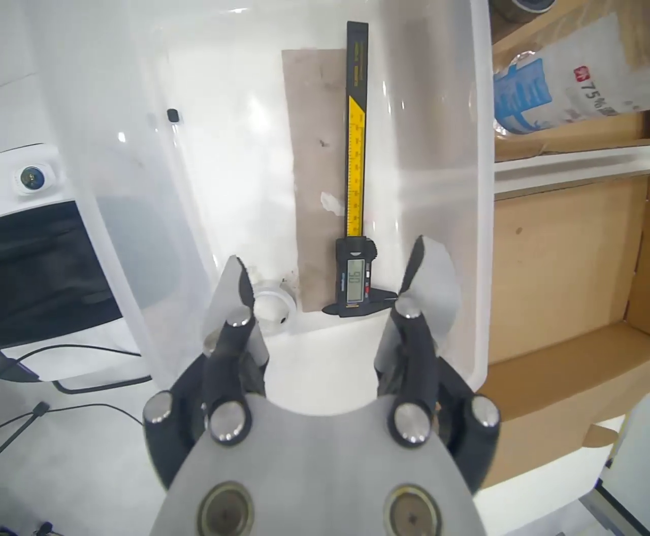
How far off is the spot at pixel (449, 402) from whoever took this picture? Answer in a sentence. The distance between the camera and the spot at pixel (449, 402) comes out to 2.8 inches.
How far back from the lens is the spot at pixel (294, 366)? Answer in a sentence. Relative to the camera, the spot at pixel (294, 366) sits at a depth of 9.8 inches.
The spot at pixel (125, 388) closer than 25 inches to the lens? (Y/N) N.
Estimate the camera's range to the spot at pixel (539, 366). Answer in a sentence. The spot at pixel (539, 366) lies at roughly 10.6 inches from the camera.
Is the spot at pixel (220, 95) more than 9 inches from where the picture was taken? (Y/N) N.
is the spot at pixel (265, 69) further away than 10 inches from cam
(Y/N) N.
